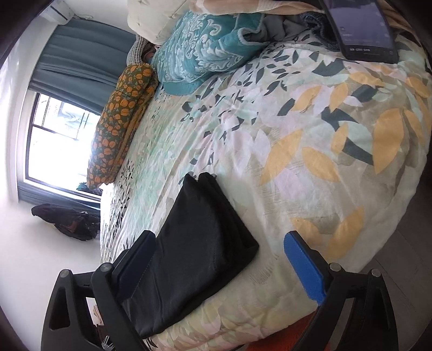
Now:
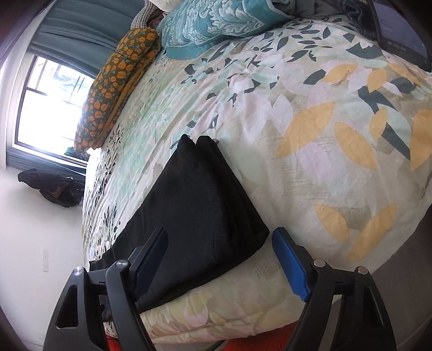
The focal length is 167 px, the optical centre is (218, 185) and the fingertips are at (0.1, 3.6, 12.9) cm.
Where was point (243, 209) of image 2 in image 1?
[235, 230]
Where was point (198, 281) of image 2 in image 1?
[209, 292]
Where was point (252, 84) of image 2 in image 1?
[238, 121]
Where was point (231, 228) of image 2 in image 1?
[227, 245]
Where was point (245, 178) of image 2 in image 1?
[238, 205]
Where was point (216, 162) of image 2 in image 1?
[215, 194]
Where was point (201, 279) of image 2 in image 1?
[210, 290]
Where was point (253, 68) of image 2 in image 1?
[239, 104]
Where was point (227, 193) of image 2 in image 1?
[224, 218]
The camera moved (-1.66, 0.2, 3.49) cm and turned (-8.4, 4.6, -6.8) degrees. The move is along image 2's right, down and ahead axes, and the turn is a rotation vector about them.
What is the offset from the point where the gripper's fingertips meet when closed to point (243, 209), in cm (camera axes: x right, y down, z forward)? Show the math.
In image 1: (235, 230)
Lens distortion: small
With the camera's turn undone = (235, 230) rotated by (8.4, -4.6, 6.8) degrees = (217, 205)
Shift in x = 217 − 243 = -26 px
Pixels from centre = 217 − 218 = -1 px
Depth = (focal length × move right − pixels from centre × move ahead) ÷ shift = (167 × (-1.66) − (-1) × 3.49) ÷ (-26) = (-277.22 − (-3.49)) ÷ (-26) = -273.73 ÷ (-26) = 10.5 cm
Right of the camera = (x − centre x) × depth ÷ focal length = (243 − 218) × 10.5 ÷ 167 = 1.6 cm
Down from the camera = (y − centre y) × depth ÷ focal length = (209 − 185) × 10.5 ÷ 167 = 1.5 cm
From the fingertips = (right, down, depth) − fingertips = (1.6, 1.5, 10.5) − (0.1, 3.6, 12.9) = (1.5, -2.1, -2.4) cm
If I closed now, would that point be between the fingertips? no
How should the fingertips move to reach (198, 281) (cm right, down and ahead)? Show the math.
In image 1: (209, 292)
Lens distortion: too large to triangulate
Depth by eye ≈ 12.9 cm
Right of the camera ≈ -1.7 cm
Down from the camera ≈ 8.5 cm
From the fingertips = (right, down, depth) − fingertips = (-1.7, 8.5, 12.9) − (0.1, 3.6, 12.9) = (-1.8, 4.9, 0.0) cm
If I closed now, would that point be between the fingertips? no
